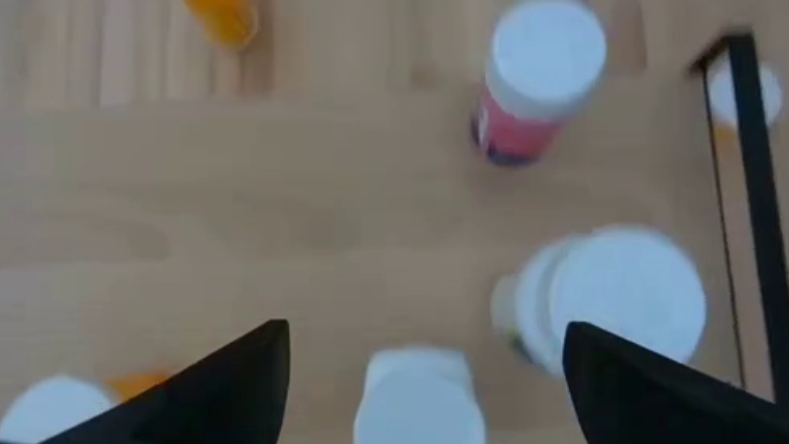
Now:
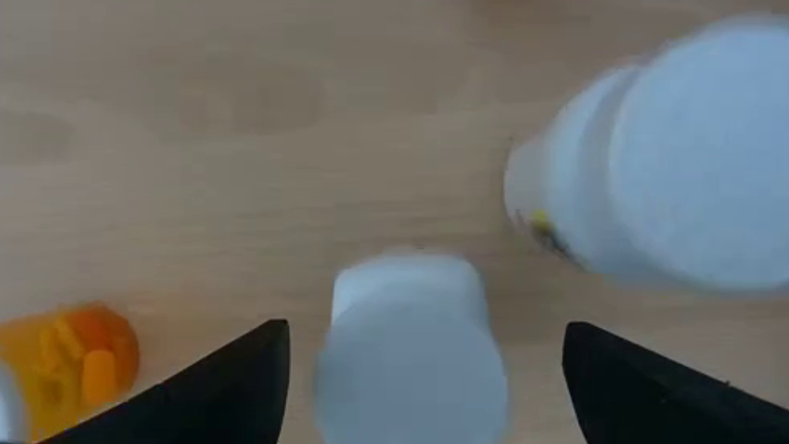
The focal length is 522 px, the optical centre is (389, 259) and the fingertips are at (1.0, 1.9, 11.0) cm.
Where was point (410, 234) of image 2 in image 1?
[418, 336]
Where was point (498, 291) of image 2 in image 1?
[483, 386]
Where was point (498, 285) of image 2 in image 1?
[483, 381]
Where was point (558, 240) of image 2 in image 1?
[525, 350]
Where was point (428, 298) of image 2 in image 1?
[432, 375]
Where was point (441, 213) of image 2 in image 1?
[443, 322]
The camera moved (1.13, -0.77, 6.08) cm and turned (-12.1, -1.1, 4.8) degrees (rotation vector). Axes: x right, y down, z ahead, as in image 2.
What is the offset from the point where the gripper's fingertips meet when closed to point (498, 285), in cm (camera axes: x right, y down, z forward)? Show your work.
Match in image 1: (483, 381)
Lens distortion: small
Corrected for the turn = (483, 381) rotated by (12.1, 1.1, -4.8) degrees = (496, 261)
Parallax in y = 261 - 285 = -24 px
Pixels from centre = 261 - 259 = 2 px
Depth = (focal length · move down - pixels from centre · move ahead) / parallax = (522 · (-0.77) - 2 · 6.08) / (-24) = (-401.94 - 12.16) / (-24) = -414.1 / (-24) = 17.3 cm
Right of the camera = (x - centre x) · depth / focal length = (498 - 389) · 17.3 / 522 = 3.6 cm
Down from the camera = (y - centre y) · depth / focal length = (285 - 259) · 17.3 / 522 = 0.9 cm
Offset = (right, down, depth) - fingertips = (3.6, 0.9, 17.3) - (1.0, 1.9, 11.0) = (2.6, -1.0, 6.3) cm
Between the fingers? no
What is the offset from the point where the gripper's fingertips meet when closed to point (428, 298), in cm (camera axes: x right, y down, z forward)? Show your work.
Match in image 1: (432, 375)
Lens distortion: small
Corrected for the turn = (432, 375) rotated by (12.1, 1.1, -4.8) degrees = (446, 259)
Parallax in y = 259 - 298 = -39 px
Pixels from centre = 259 - 259 = 0 px
Depth = (focal length · move down - pixels from centre · move ahead) / parallax = (522 · (-0.77) - 0 · 6.08) / (-39) = (-401.94 - 0) / (-39) = -401.94 / (-39) = 10.3 cm
Right of the camera = (x - centre x) · depth / focal length = (428 - 389) · 10.3 / 522 = 0.8 cm
Down from the camera = (y - centre y) · depth / focal length = (298 - 259) · 10.3 / 522 = 0.8 cm
Offset = (right, down, depth) - fingertips = (0.8, 0.8, 10.3) - (1.0, 1.9, 11.0) = (-0.2, -1.1, -0.7) cm
Between the fingers? maybe
